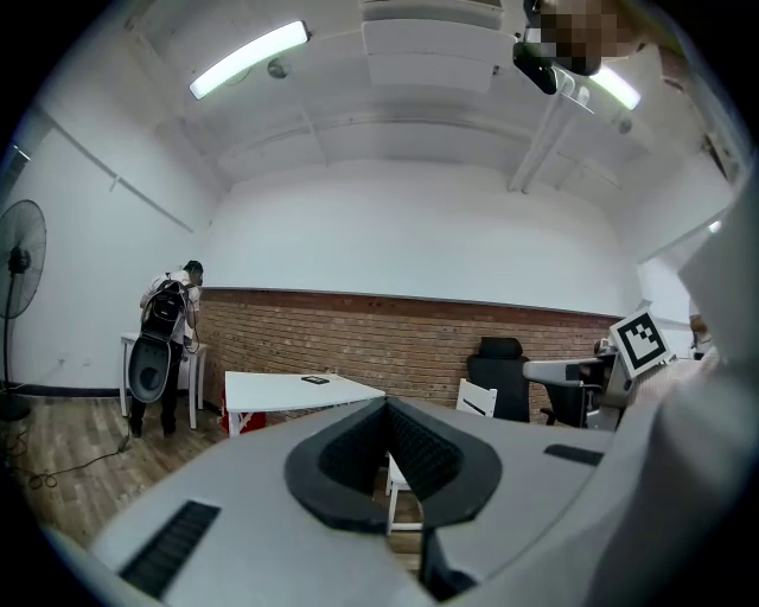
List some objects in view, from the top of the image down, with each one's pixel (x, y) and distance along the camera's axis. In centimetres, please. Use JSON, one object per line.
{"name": "black office chair", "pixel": [498, 364], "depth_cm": 116.3}
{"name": "white folding chair", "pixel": [472, 398], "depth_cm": 84.0}
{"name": "red bag", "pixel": [256, 421], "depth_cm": 124.1}

